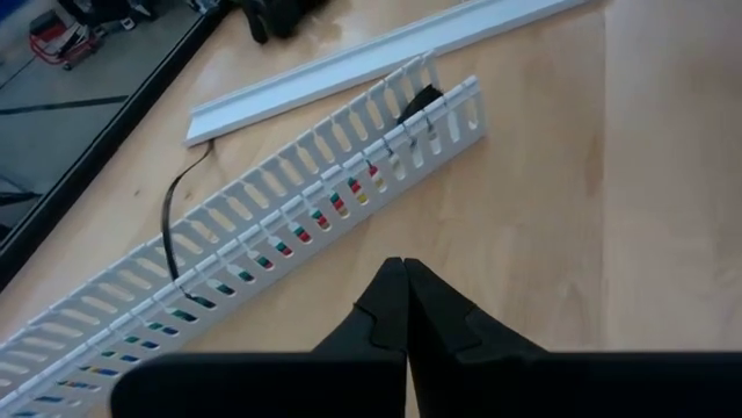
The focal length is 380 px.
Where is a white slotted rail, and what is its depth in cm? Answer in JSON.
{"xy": [267, 222], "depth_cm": 20.7}
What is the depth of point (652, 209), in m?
0.186
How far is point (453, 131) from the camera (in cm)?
23.2
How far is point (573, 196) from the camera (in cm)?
20.4
